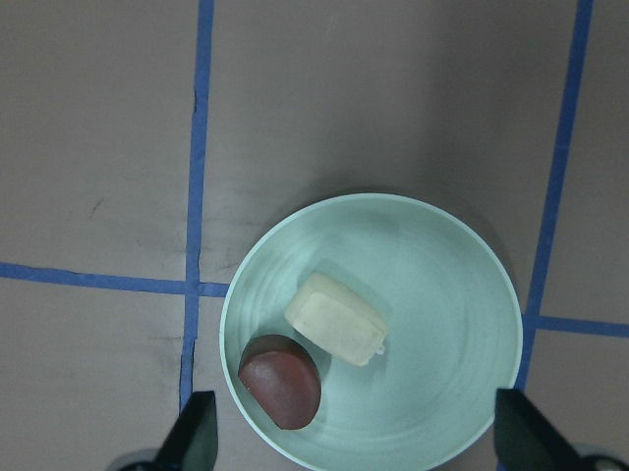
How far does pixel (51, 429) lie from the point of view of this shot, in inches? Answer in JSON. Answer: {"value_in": 13.6}
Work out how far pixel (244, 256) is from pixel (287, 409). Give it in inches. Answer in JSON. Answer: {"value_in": 4.2}
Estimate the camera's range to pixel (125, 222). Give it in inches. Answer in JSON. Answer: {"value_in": 12.5}
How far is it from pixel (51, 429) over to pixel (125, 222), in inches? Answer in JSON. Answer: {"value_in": 6.9}
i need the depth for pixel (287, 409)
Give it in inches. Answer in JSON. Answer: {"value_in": 11.5}
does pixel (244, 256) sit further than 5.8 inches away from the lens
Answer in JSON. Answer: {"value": true}
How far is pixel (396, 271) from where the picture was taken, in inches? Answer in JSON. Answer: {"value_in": 12.4}
